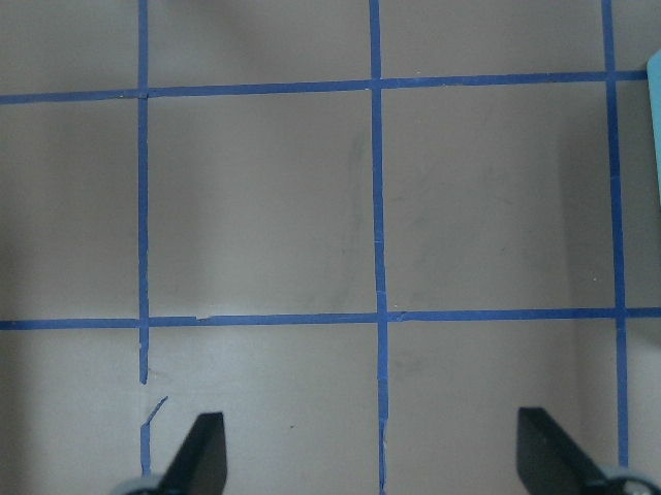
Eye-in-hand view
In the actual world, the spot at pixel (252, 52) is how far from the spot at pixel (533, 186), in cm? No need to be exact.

Approx. 32 centimeters

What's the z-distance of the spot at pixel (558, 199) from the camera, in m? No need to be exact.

Approx. 0.48 meters

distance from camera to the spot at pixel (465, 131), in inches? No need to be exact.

Approx. 19 inches

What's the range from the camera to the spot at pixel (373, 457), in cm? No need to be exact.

Approx. 49 centimeters

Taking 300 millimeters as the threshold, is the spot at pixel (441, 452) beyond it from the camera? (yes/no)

Yes

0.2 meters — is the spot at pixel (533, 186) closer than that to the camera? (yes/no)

No

